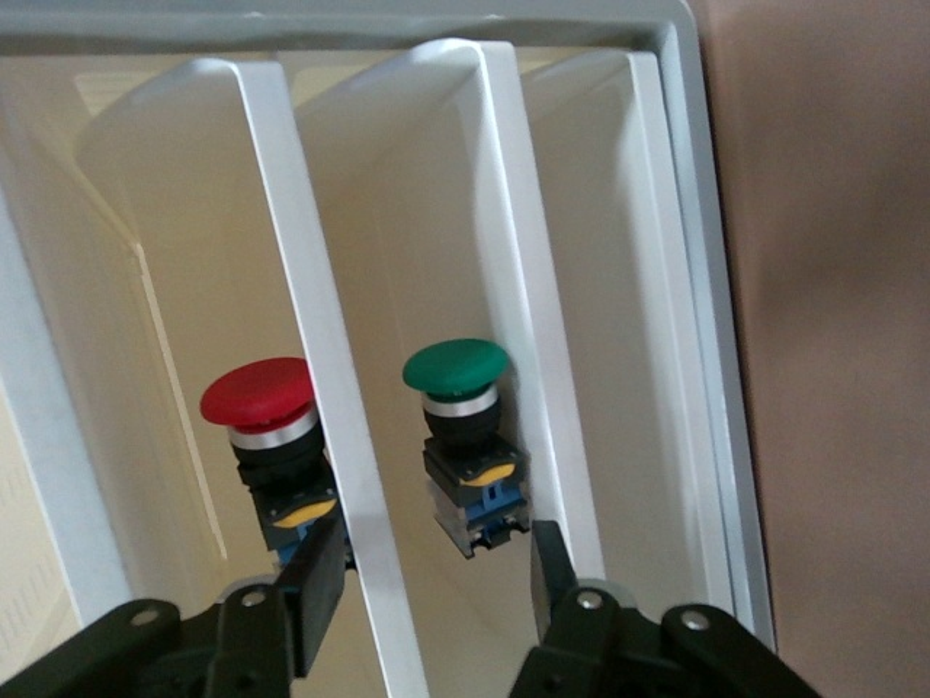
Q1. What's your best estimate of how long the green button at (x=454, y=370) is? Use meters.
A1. 0.036 m.

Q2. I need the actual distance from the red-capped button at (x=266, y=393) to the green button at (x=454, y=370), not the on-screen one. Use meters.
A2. 0.064 m.

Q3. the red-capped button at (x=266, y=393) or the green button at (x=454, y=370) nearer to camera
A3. The red-capped button.

